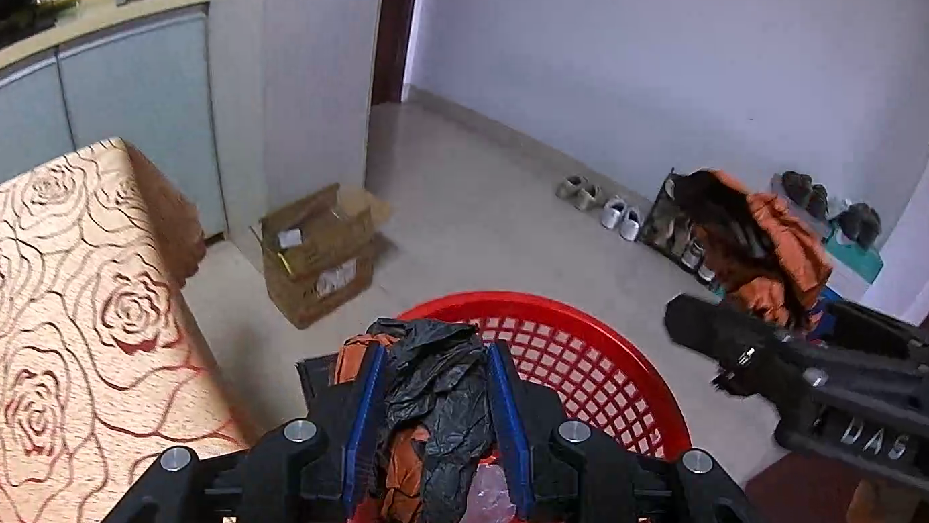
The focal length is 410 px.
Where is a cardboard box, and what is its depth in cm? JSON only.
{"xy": [318, 253], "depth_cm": 93.5}
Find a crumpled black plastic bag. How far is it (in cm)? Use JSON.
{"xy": [434, 411], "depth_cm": 10.7}
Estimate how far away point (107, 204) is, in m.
0.264
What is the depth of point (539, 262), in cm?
137.9
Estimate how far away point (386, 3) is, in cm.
184.2
